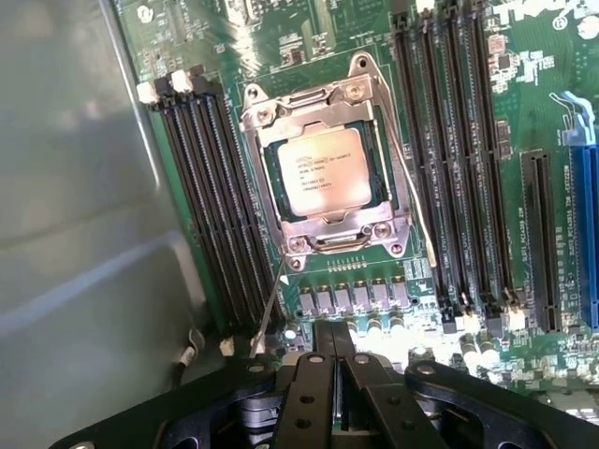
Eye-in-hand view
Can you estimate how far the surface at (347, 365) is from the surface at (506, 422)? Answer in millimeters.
42
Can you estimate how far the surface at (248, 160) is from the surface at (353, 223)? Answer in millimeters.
65
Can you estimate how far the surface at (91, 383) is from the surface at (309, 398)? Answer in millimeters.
108
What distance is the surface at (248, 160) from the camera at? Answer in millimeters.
199
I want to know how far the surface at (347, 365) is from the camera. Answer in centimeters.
11
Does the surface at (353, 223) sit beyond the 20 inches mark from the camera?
no
